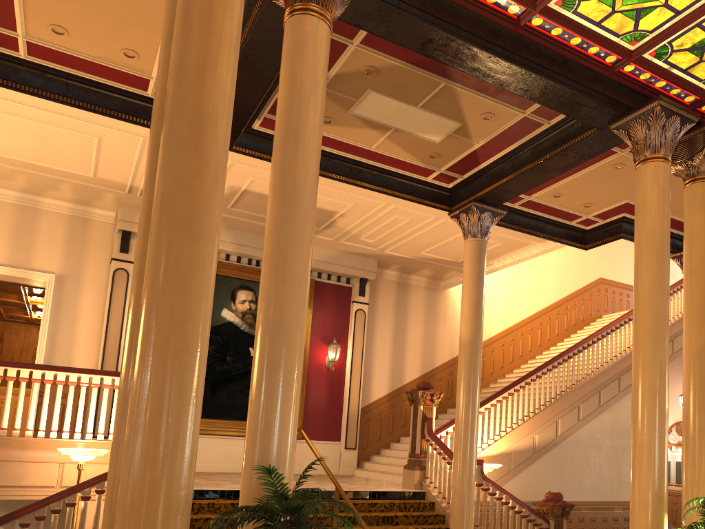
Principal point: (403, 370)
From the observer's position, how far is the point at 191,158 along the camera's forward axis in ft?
10.1

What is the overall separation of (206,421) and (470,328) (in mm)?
5745

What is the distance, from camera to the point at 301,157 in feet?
14.0

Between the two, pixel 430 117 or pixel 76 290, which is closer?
pixel 430 117

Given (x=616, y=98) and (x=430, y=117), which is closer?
(x=616, y=98)

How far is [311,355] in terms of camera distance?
506 inches

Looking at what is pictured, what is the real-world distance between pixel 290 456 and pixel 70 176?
27.2 feet

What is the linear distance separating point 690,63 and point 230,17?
192 inches

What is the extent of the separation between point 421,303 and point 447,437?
526cm

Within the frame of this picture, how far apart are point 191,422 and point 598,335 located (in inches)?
410

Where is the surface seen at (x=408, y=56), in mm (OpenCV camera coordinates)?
(47, -3241, 6174)

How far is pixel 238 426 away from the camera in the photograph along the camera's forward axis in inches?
469

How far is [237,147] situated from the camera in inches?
306

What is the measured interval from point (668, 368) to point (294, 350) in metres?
3.98

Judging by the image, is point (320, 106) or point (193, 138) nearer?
point (193, 138)

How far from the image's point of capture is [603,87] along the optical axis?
20.5 ft

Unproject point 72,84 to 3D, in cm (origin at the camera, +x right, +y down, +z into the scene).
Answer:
(-378, -327, 684)

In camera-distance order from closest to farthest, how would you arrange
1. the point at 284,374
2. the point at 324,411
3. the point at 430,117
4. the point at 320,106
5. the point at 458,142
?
the point at 284,374, the point at 320,106, the point at 430,117, the point at 458,142, the point at 324,411

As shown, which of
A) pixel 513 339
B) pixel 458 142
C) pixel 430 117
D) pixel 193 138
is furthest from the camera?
pixel 513 339

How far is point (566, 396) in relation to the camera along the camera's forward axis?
37.7 ft

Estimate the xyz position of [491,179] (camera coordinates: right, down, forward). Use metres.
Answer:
(1.28, -2.73, 8.52)

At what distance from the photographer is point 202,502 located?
24.9 feet

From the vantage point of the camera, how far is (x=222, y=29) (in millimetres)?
3208
